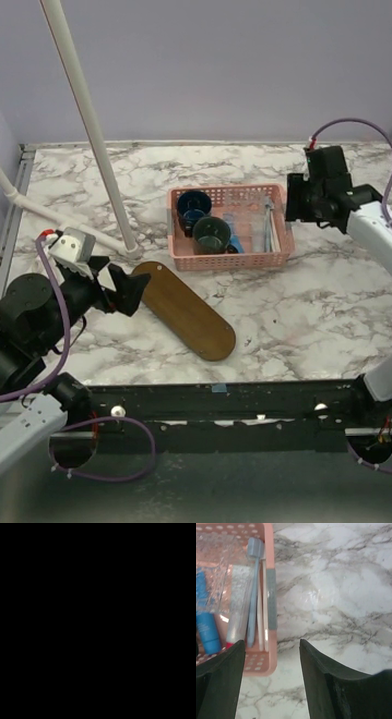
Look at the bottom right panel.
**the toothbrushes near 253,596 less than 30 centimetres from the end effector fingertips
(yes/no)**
yes

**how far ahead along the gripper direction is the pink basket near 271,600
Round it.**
about 0.07 metres

